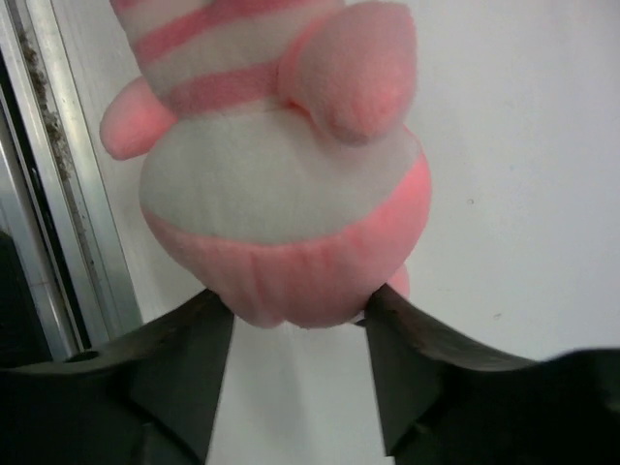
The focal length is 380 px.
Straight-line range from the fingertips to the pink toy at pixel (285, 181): 0.061 m.
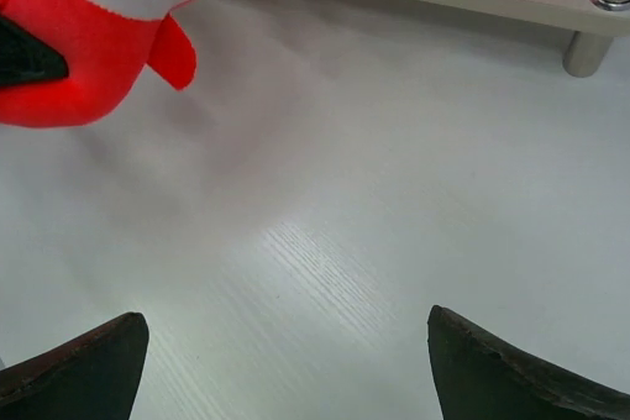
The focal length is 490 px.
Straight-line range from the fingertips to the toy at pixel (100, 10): 0.217 m.
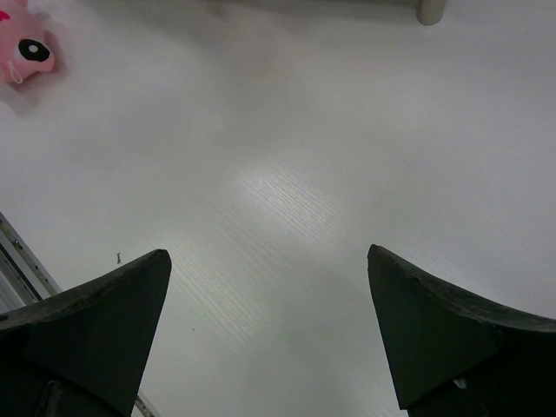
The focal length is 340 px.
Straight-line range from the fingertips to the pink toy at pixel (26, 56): 0.449 m.
